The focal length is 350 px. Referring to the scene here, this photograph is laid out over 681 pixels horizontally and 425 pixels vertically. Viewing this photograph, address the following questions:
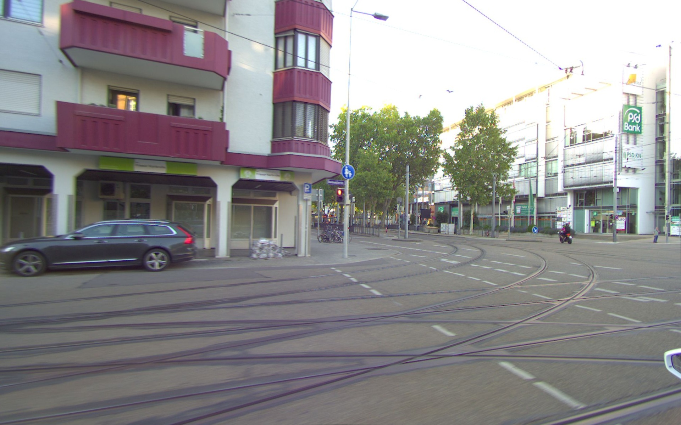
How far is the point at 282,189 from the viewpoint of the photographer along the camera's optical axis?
18.3 meters

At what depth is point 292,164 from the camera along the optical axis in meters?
13.7

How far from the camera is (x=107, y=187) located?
1482 centimetres

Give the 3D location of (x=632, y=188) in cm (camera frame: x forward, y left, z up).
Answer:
(4971, -4117, 361)

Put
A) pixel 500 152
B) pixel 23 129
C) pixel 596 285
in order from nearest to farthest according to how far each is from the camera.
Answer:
pixel 596 285 → pixel 23 129 → pixel 500 152

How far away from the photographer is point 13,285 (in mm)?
7294

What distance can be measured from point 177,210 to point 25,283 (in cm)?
869

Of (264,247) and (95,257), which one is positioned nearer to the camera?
(95,257)

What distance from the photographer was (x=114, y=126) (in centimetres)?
1077

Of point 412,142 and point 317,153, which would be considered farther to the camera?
point 412,142

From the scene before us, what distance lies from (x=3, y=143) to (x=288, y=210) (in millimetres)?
10957

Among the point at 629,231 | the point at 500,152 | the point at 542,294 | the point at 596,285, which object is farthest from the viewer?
the point at 629,231

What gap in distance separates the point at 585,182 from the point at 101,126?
6153 cm

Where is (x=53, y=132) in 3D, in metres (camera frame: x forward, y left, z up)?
(10.20, 8.47, 2.31)

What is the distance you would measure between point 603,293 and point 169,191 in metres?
16.4

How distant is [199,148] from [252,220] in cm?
715

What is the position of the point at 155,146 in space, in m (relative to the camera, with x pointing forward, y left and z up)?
(11.27, 6.04, 2.12)

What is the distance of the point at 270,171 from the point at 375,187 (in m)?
24.6

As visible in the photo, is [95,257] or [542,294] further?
[95,257]

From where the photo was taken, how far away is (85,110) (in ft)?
34.0

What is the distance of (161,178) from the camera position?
1601cm

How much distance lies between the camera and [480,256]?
49.8 feet

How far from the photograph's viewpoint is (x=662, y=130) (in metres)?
50.4
